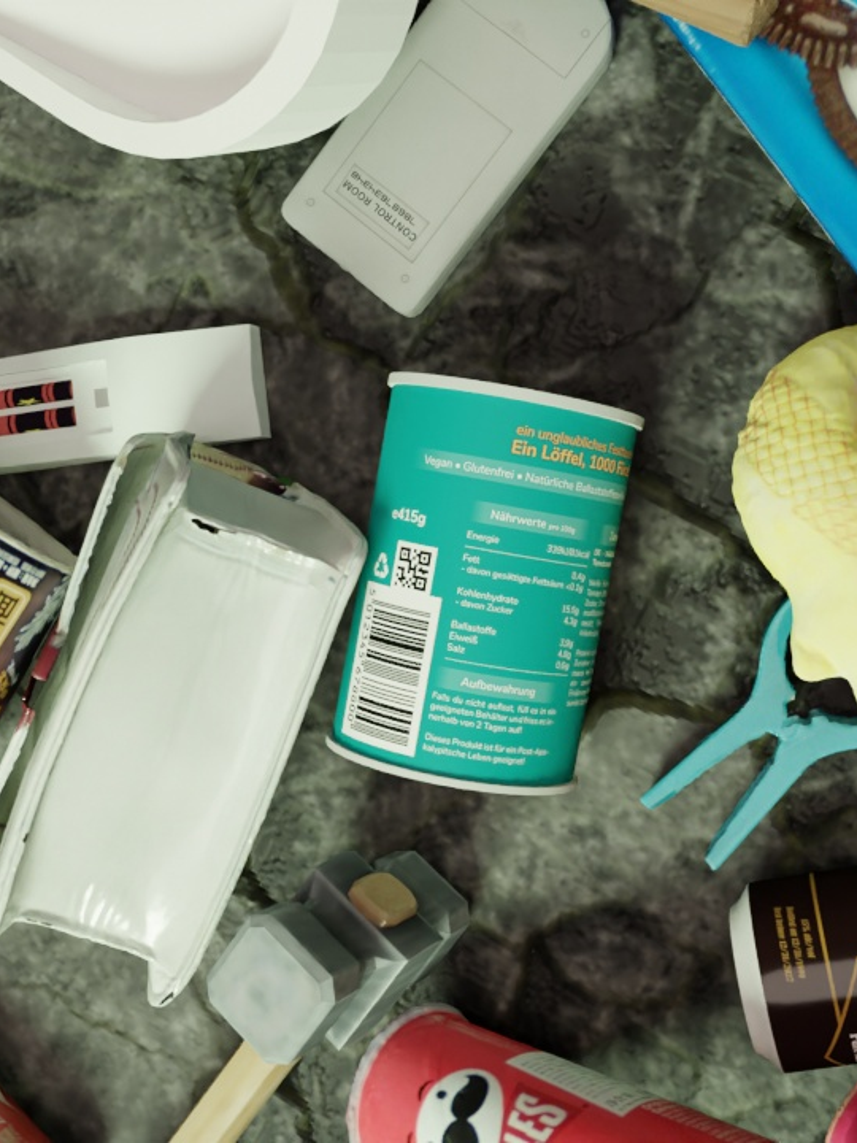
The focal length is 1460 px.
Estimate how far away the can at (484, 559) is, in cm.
56.5
